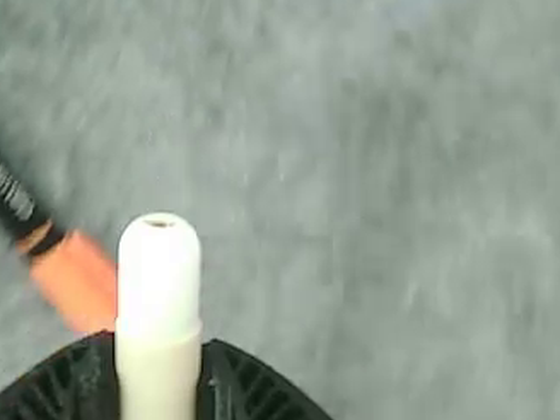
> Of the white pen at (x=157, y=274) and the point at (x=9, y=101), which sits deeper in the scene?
point at (x=9, y=101)
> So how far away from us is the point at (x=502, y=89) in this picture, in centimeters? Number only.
17.2
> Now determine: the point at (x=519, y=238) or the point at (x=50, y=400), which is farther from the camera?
point at (x=519, y=238)
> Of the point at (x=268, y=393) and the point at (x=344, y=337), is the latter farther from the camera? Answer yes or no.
Yes
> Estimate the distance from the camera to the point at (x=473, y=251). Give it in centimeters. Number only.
19.0
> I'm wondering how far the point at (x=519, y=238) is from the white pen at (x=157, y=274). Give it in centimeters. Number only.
10.9
